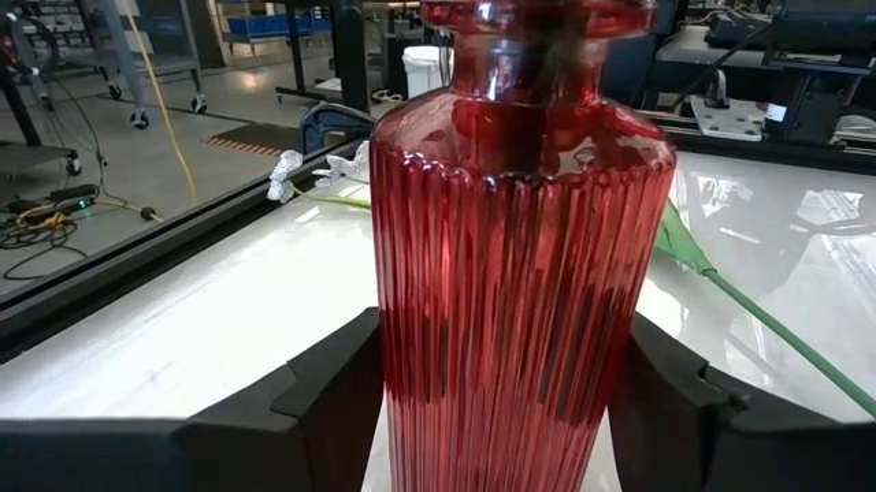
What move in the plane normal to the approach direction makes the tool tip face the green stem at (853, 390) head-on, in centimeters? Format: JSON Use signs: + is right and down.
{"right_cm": 14.2, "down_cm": 4.9}
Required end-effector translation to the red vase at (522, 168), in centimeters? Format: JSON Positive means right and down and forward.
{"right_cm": 0.1, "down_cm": -4.5, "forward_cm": -3.4}
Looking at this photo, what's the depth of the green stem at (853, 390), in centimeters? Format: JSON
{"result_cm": 16.3}
